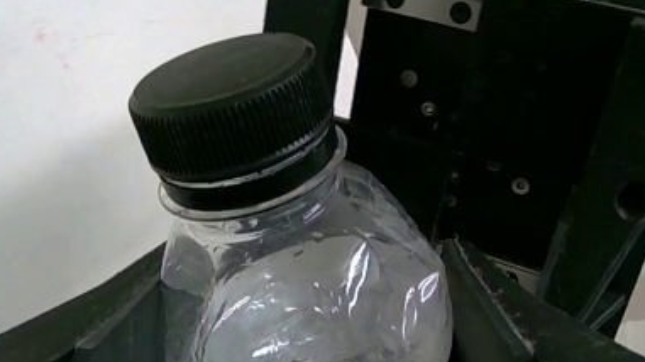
From what you can see on screen, is the bottle at pixel 307,290 up or down from the cap at pixel 234,110? down
Quick check: is the cap at pixel 234,110 too wide for fingers that open to 1.2 centimetres? Yes or no? yes
